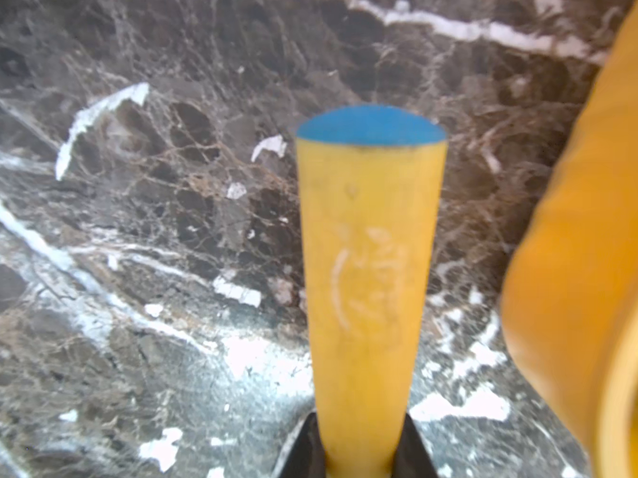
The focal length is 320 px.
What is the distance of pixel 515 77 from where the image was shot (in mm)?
107

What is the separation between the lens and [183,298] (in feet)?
0.403

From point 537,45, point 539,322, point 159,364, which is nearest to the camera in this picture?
point 539,322

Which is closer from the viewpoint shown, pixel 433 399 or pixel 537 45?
pixel 537 45

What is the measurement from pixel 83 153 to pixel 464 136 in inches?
5.08

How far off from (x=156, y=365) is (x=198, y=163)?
72mm

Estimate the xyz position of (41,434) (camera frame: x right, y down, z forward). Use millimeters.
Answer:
(-103, 69, 133)

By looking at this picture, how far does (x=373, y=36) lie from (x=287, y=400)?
129mm

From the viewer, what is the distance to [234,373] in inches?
5.02

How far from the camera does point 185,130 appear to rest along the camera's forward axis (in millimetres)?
114

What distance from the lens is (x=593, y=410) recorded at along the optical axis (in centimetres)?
5.8

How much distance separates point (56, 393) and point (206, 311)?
0.062 m

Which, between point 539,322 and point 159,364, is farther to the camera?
point 159,364

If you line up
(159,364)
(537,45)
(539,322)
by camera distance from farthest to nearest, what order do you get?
(159,364) > (537,45) > (539,322)

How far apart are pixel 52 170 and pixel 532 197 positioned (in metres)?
0.167

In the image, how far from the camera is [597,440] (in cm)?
5.8

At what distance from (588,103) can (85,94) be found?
0.164m

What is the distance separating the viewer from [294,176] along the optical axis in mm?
115

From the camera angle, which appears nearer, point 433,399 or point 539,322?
point 539,322

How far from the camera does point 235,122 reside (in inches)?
4.44

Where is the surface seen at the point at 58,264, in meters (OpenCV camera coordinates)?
(-0.087, 0.008, 0.122)

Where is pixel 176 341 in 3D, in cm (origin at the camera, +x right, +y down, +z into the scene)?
(-5.1, 3.6, 12.6)

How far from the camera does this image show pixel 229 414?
0.428ft
